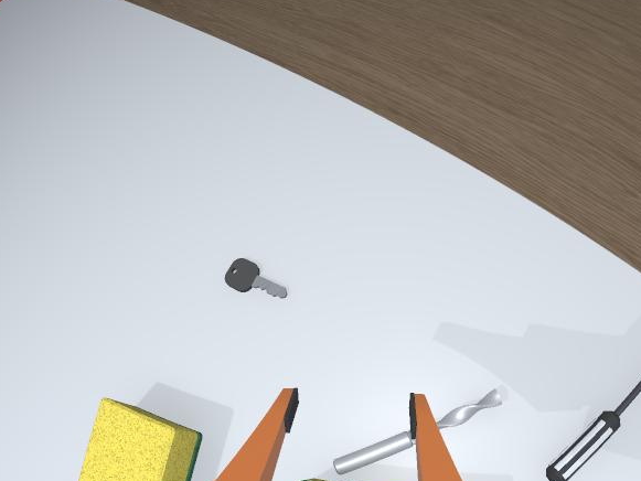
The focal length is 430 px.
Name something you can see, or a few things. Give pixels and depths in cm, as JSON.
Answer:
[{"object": "screwdriver", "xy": [593, 438], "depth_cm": 18.6}, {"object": "sponge", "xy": [137, 455], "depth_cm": 21.3}, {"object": "key", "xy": [250, 279], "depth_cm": 29.3}]

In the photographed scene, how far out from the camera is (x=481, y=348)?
24.1 centimetres

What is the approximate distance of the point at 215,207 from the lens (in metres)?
0.335

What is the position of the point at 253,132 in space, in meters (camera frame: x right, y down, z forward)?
(-0.060, -0.094, 0.368)

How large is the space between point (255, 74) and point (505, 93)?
116.6cm

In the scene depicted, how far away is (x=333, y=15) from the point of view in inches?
66.71

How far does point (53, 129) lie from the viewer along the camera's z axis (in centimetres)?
45.6

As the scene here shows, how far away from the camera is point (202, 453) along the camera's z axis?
244 mm

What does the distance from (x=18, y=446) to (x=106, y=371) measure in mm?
118

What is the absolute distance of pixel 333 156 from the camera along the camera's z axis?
33.6cm

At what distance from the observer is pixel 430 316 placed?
25.8cm

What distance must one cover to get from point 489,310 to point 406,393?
0.240 feet

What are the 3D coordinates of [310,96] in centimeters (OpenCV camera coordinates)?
(-1.0, -13.1, 37.6)

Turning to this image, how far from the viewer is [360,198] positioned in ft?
1.021
